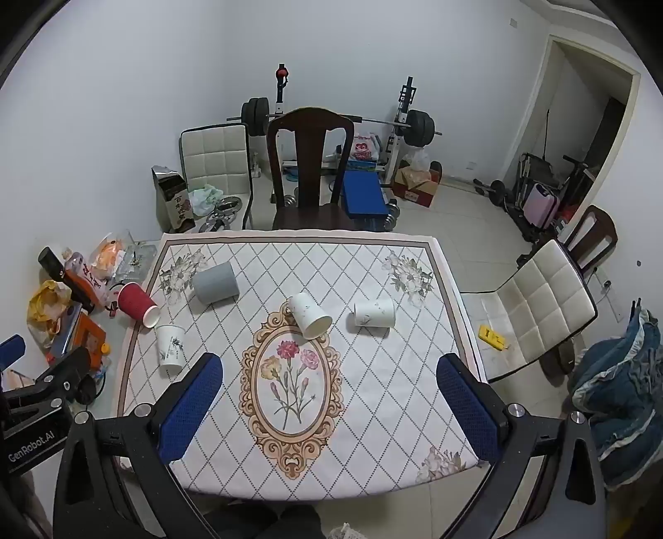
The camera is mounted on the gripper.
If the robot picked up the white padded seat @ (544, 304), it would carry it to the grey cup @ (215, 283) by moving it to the left in the frame.
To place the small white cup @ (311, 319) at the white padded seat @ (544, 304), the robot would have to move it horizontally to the right in the image.
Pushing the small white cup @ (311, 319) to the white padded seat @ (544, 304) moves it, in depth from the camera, farther
